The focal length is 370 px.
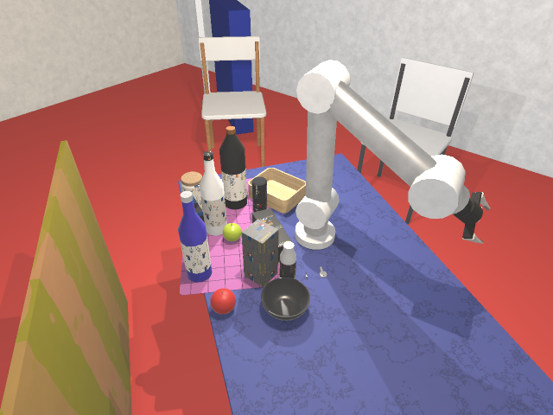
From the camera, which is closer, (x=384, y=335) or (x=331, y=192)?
(x=384, y=335)

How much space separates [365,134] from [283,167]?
2.513 ft

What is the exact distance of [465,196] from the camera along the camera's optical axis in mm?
847

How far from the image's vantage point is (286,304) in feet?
3.49

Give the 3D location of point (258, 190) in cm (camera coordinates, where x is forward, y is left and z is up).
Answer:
(131.4, 6.2, 5.9)

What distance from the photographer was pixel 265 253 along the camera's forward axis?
40.92 inches

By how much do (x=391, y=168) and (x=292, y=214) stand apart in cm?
55.6

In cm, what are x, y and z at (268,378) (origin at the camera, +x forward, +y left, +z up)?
(90.1, 2.0, -41.0)

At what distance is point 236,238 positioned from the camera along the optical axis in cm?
123.9

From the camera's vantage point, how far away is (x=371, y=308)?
1063 millimetres

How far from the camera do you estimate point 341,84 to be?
93.0 centimetres

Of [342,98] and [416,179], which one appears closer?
[416,179]

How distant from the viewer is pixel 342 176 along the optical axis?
1584mm

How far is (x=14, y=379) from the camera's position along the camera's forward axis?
2.133 ft

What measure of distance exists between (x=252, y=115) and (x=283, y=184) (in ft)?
3.80

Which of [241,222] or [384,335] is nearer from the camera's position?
[384,335]

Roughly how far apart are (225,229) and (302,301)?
35.6 cm
